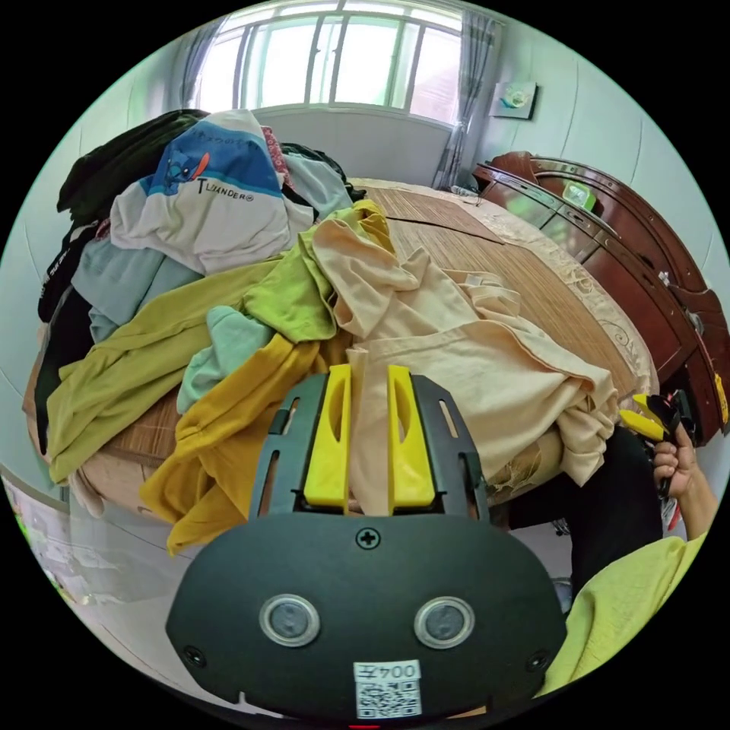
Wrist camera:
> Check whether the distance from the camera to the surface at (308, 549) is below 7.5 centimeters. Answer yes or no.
yes
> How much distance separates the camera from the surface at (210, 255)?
35.6 centimeters
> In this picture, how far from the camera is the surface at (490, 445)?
26.3 centimeters
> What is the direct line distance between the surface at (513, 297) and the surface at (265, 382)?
50.9 centimeters
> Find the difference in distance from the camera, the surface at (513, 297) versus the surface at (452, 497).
34.3 centimeters
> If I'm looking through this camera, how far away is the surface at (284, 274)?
31.6 centimeters
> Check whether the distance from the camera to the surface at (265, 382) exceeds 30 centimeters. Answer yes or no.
no
